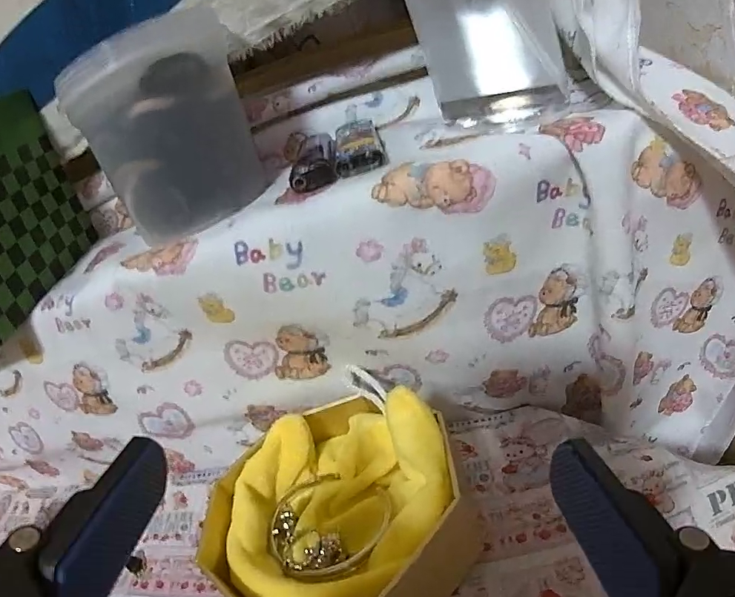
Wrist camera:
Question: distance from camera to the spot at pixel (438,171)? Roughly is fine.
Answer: 18 centimetres

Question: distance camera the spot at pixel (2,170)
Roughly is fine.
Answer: 20 centimetres

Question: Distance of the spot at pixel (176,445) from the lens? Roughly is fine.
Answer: 26 centimetres

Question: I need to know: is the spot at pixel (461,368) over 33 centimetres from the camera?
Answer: Nope

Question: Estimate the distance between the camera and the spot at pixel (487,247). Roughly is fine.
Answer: 19 centimetres

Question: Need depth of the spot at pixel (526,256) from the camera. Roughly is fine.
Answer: 20 centimetres

